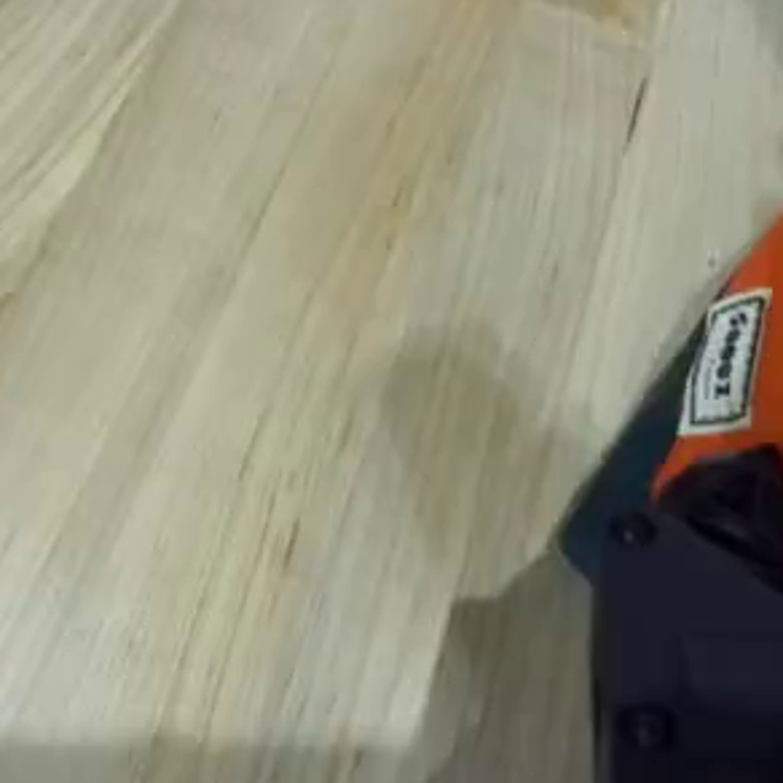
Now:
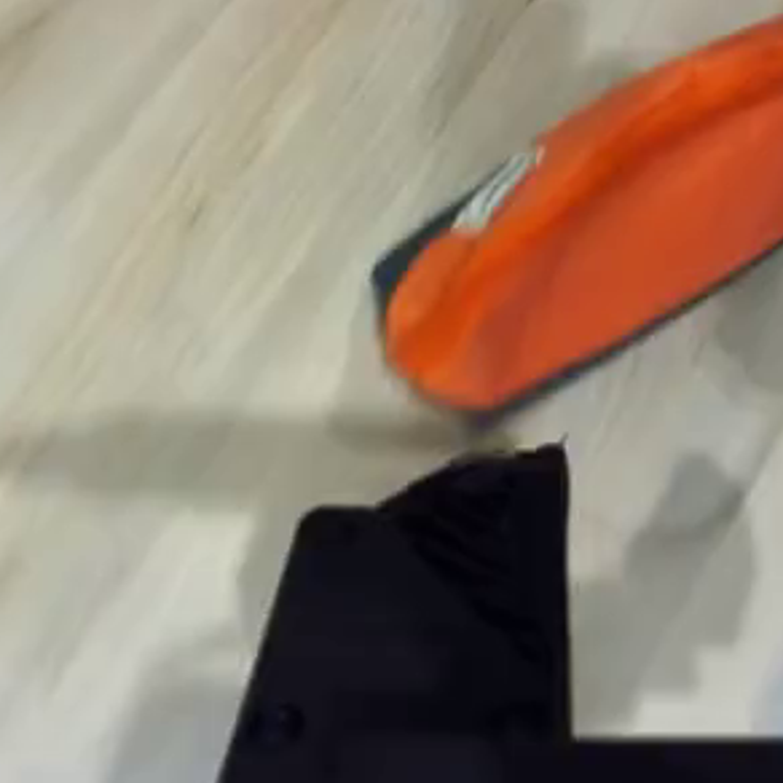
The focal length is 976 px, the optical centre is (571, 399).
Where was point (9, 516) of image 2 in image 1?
out of view
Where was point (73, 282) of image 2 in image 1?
[131, 716]
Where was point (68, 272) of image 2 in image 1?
[118, 701]
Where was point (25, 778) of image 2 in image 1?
out of view
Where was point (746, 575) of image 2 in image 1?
out of view
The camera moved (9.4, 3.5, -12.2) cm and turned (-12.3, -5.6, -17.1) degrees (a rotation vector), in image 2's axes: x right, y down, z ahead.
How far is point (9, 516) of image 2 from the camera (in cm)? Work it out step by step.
Same point in image 1: out of view, so can't triangulate
Depth ≈ 32.9 cm
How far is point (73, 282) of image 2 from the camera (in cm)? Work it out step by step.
Same point in image 1: (131, 716)
Lens distortion: small
With the camera's turn undone = (131, 716) rotated by (12.3, 5.6, 17.1) degrees = (214, 374)
Disparity in x = 214 − 73 = 141 px
Pixels from centre = 214 − 571 = -357 px
Depth = (focal length × move right − pixels from centre × move ahead) ÷ disparity = (976 × 9.4 − (-357) × (-12.2)) ÷ 141 = (9174.4 − 4355.4) ÷ 141 = 4819 ÷ 141 = 34.2 cm
